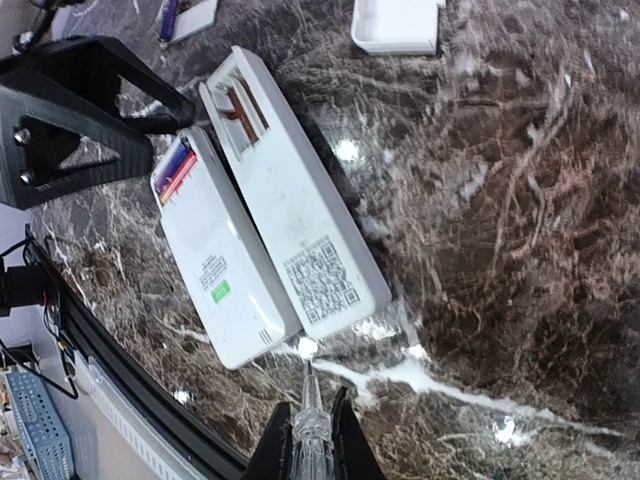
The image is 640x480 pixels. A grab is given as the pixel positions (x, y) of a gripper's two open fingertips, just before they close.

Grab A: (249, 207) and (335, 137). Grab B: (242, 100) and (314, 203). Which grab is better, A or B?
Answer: A

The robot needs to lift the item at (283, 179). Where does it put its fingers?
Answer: [[228, 191], [330, 94]]

